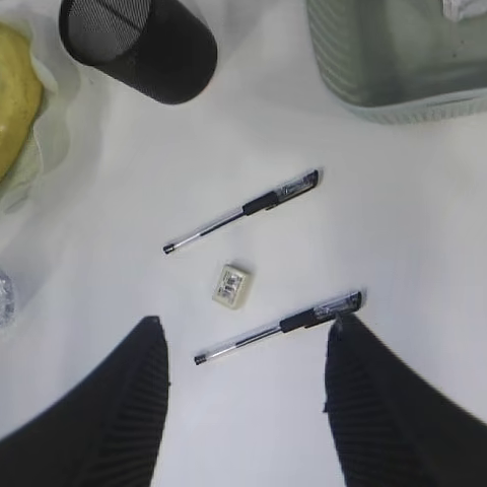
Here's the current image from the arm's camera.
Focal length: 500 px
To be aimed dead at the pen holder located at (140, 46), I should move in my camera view up.
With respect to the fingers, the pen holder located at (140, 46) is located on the left.
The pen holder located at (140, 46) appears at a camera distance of 348 mm.
